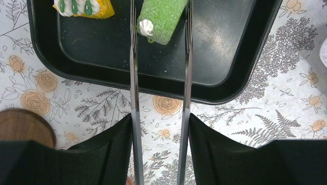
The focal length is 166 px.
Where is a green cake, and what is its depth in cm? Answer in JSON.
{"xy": [162, 17], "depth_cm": 14.1}
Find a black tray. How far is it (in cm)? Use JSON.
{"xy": [216, 83], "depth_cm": 21.2}
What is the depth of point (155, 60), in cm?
20.3
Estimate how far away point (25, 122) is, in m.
0.232
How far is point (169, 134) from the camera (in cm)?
24.5
